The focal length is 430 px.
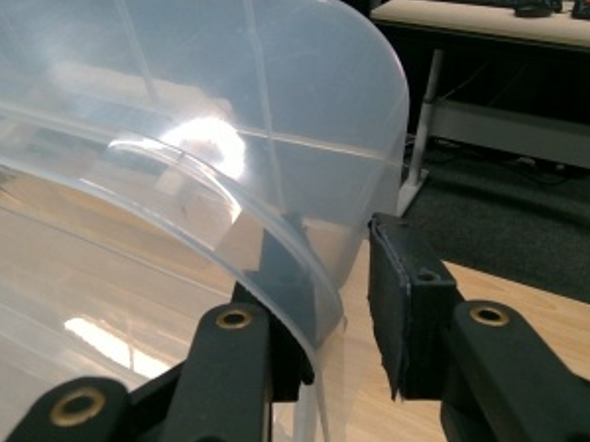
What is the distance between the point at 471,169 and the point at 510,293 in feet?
5.378

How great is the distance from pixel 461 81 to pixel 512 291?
1.449 meters

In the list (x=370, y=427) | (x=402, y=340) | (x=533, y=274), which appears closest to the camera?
(x=402, y=340)

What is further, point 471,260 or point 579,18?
point 471,260

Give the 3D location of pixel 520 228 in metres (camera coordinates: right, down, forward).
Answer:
(0.850, 0.030, 1.592)

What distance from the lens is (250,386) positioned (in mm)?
55

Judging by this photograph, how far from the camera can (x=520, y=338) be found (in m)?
0.063

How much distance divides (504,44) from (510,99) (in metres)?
0.846

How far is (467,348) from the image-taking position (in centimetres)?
6.3

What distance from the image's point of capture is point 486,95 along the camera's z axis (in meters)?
1.665

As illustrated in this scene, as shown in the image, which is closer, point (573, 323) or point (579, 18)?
point (573, 323)

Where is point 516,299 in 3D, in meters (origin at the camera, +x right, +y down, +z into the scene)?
(0.226, 0.080, 0.431)

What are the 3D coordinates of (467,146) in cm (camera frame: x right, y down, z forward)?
(83.2, -36.1, 204.5)

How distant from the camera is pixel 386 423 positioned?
0.325 m

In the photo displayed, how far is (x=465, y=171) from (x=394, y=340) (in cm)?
200.3

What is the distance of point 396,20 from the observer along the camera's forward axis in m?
0.998

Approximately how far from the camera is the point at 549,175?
1.893 meters

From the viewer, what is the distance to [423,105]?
158.3 cm

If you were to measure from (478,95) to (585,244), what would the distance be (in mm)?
684

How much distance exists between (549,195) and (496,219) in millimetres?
332

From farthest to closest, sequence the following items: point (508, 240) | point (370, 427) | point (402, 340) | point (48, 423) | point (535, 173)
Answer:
point (535, 173), point (508, 240), point (370, 427), point (402, 340), point (48, 423)

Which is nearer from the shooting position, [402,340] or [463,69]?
[402,340]

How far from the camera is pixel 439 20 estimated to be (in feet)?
3.301
